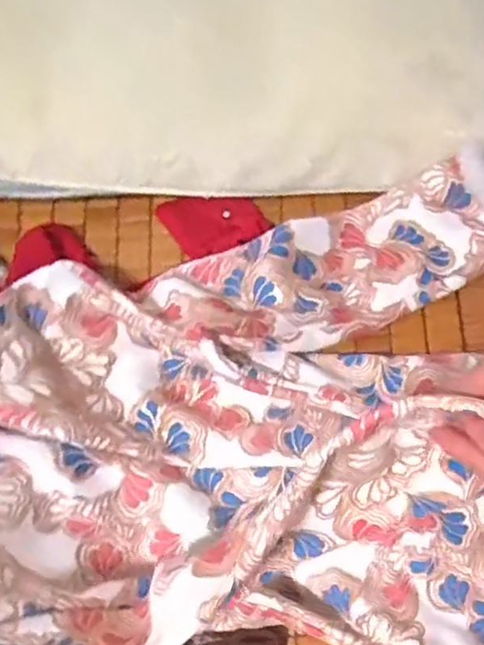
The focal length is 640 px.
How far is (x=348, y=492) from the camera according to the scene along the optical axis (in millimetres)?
427

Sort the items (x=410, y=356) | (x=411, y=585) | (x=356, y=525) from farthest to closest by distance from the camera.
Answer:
(x=410, y=356), (x=411, y=585), (x=356, y=525)

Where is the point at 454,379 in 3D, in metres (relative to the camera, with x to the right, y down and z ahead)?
(0.194, 0.052, 0.559)

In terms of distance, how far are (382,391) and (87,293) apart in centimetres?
28.3

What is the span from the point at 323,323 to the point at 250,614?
277mm

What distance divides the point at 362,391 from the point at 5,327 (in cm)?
31.8

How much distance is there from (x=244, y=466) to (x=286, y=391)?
0.083m

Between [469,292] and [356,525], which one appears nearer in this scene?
[356,525]

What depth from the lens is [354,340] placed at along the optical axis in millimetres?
619

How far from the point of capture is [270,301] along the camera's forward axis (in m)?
0.637

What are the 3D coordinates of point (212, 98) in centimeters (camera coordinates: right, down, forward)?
(-2.0, -20.3, 67.1)

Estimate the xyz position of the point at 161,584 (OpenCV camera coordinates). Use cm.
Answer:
(-5.9, 19.6, 46.1)

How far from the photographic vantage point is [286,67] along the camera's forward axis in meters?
0.643

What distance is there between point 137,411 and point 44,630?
21.5 cm

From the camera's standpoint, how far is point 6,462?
555 mm

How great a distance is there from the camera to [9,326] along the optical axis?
0.612 m

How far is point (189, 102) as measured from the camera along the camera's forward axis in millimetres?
679

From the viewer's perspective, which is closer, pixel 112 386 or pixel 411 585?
pixel 411 585

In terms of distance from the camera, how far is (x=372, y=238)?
67.6 cm

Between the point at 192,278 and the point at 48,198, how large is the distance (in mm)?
182

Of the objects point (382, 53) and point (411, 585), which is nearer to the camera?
point (411, 585)

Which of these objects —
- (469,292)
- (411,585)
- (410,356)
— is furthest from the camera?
(469,292)

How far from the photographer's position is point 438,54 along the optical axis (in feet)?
2.071
